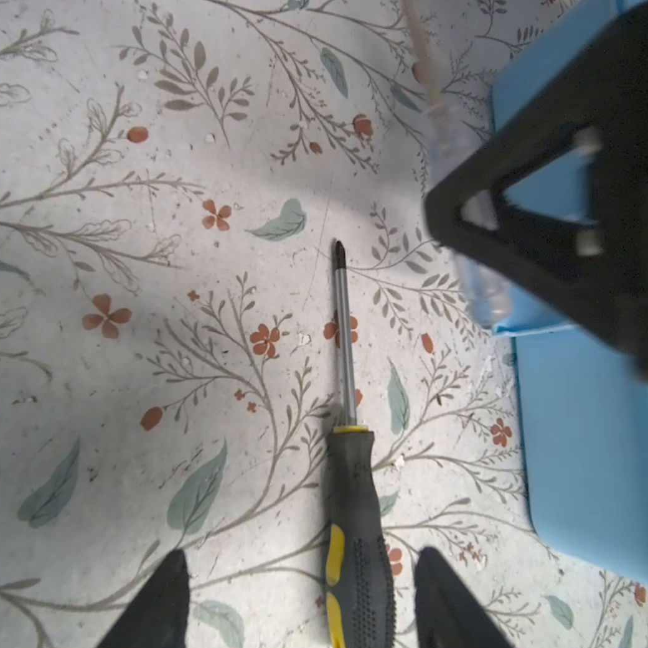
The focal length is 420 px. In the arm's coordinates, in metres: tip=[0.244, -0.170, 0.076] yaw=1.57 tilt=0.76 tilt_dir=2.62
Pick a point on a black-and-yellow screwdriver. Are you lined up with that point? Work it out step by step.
Black-and-yellow screwdriver: at (360, 588)
Going straight down, the gripper lands at: (219, 513)
Offset right in the picture ≈ 0.045 m
Offset up in the picture ≈ -0.023 m
Picture right, in the arm's axes = (cos(yaw), sin(yaw)) = (cos(1.57), sin(1.57)) = (0.001, 1.000)
Picture up, in the arm's axes = (-sin(yaw), cos(yaw)) = (-1.000, 0.001)
Move = offset right × picture right + offset up × picture up = 0.045 × (0.001, 1.000) + (-0.023) × (-1.000, 0.001) = (0.023, 0.045) m
Target = tip + move = (0.244, -0.170) + (0.023, 0.045) = (0.267, -0.125) m
Distance to move = √(0.023² + 0.045²) = 0.051 m
Lined up (within 0.02 m)? 0.051 ≥ 0.02, so no
